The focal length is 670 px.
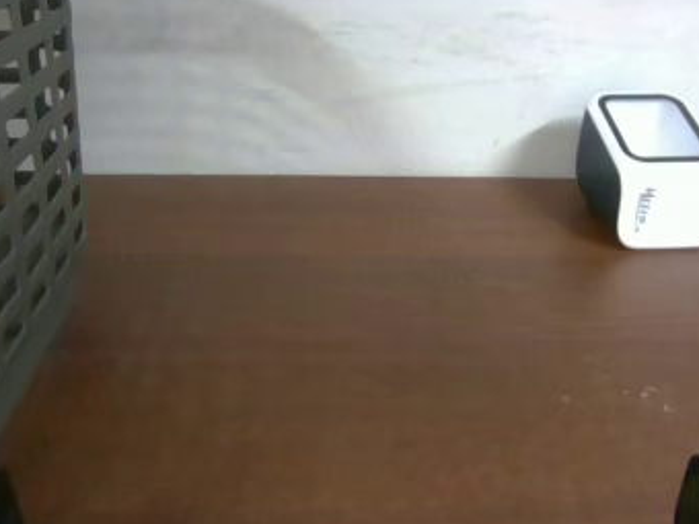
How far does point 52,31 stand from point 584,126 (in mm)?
424

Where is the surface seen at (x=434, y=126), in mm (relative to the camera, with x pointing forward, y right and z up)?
(613, 78, 125)

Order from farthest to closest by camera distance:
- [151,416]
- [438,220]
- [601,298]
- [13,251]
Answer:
[438,220]
[601,298]
[151,416]
[13,251]

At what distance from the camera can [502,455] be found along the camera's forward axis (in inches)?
13.09

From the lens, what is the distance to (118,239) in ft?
1.703

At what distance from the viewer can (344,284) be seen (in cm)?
46.9

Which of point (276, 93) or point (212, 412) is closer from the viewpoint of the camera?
point (212, 412)

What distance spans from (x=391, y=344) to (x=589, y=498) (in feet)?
0.477

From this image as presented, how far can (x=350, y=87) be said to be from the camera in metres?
0.596

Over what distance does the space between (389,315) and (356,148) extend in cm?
23.6

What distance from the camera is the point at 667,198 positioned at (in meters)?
0.494

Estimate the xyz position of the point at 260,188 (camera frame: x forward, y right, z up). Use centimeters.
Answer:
(60.7, -8.1, 6.7)

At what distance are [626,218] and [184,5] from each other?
39.8cm

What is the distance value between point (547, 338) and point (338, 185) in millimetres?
266

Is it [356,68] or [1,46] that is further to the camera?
[356,68]

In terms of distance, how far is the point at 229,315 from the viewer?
0.435m

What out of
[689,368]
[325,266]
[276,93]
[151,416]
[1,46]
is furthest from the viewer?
[276,93]

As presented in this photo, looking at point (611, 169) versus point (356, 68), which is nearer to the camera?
point (611, 169)

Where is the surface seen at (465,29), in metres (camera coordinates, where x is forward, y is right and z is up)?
(0.569, 0.099, 0.199)

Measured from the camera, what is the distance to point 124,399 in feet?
1.196

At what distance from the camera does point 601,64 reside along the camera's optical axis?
583 mm

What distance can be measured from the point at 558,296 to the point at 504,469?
0.166 metres

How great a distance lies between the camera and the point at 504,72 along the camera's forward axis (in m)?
0.588
